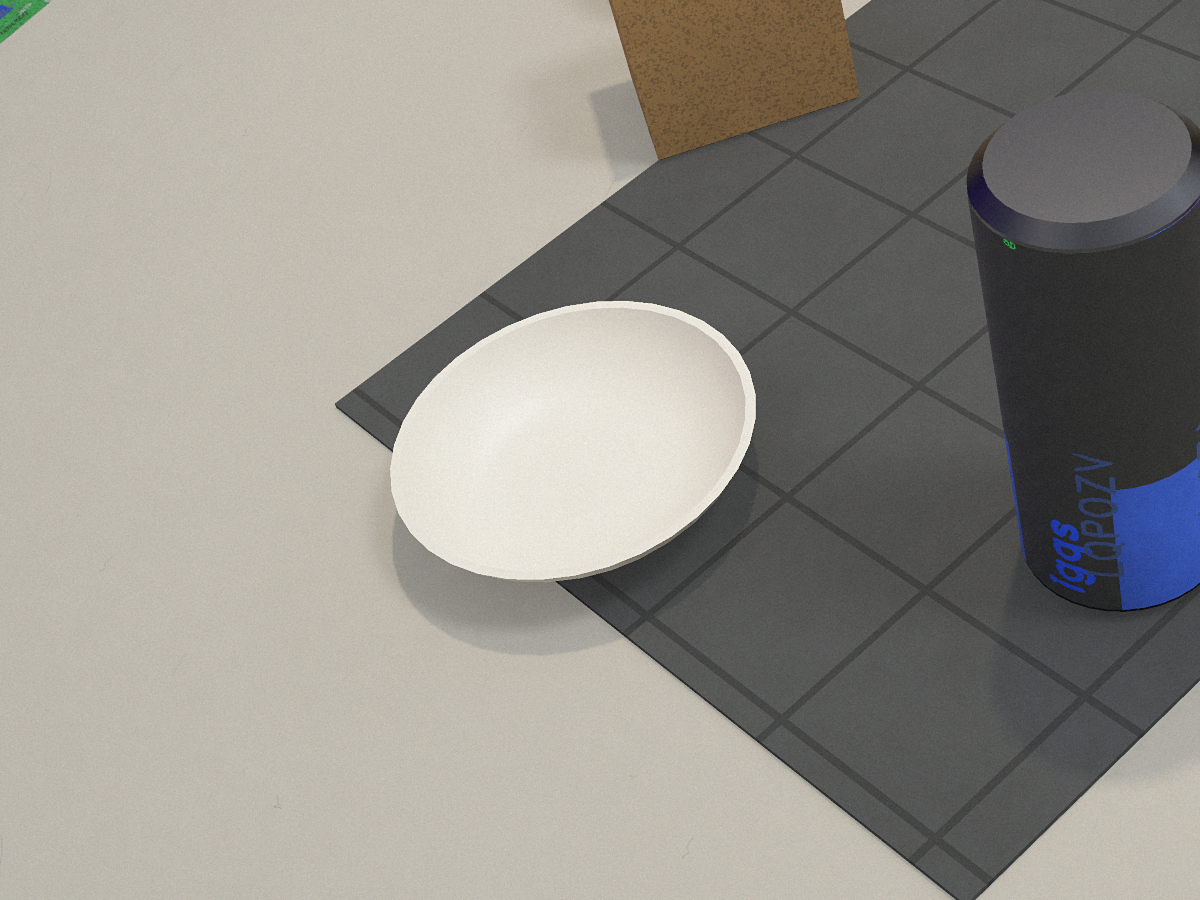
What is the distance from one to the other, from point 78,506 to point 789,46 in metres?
0.282

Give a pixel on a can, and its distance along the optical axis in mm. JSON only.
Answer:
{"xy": [1097, 340], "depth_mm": 443}

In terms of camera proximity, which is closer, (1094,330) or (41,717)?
(1094,330)

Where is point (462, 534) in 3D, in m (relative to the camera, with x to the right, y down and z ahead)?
(-0.040, 0.025, 0.582)

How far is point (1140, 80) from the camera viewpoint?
0.660m

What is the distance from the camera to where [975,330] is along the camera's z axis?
23.62 inches

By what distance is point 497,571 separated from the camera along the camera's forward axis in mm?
551

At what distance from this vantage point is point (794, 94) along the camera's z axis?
0.685 meters

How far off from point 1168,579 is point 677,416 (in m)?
0.160

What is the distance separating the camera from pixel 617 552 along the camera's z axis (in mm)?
566

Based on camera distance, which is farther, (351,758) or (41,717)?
(41,717)

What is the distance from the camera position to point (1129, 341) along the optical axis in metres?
0.443

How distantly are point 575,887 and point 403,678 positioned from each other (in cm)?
9.1

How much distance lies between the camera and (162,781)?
562 mm

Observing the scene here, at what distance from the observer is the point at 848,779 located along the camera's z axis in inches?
19.81

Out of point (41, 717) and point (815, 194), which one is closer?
point (41, 717)

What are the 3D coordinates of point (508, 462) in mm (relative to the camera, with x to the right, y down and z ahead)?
(-28, 4, 606)

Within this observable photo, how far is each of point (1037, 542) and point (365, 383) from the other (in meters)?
0.241
